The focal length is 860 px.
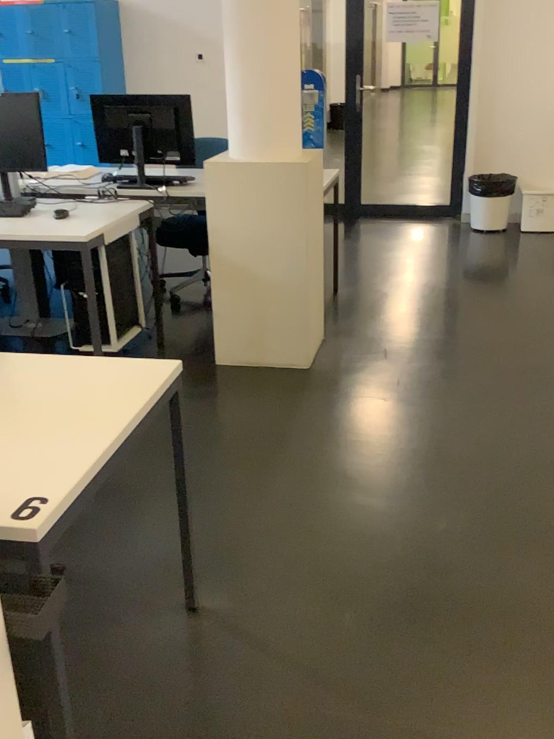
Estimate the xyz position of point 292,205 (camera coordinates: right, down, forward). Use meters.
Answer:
(0.07, -0.73, 3.84)

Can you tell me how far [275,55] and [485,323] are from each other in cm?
179

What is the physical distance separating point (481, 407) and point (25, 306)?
2464mm

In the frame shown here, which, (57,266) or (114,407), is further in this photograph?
(57,266)

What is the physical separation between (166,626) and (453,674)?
2.48ft

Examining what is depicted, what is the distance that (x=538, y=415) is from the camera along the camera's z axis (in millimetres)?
3484

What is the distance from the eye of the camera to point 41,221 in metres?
3.83

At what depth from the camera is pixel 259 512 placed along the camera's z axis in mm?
2862

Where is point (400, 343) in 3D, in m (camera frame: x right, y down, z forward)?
(0.63, -0.13, 4.36)

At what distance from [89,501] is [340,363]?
1.62m

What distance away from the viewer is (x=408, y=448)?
3.27 m

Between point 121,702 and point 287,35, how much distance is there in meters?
2.87

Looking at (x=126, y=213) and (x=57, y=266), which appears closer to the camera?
(x=126, y=213)

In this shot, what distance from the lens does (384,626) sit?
7.49ft

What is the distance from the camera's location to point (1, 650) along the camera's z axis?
1330mm

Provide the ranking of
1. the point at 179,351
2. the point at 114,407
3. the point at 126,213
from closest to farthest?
the point at 114,407, the point at 126,213, the point at 179,351

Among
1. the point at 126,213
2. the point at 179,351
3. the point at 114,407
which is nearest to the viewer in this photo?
the point at 114,407

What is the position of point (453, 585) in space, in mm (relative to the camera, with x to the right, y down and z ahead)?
(503, 615, 2441)

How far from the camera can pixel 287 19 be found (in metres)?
3.76

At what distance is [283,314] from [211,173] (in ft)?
2.35

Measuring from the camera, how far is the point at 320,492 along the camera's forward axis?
2.97 m

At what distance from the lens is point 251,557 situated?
2.61 metres

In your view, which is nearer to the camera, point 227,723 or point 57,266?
point 227,723
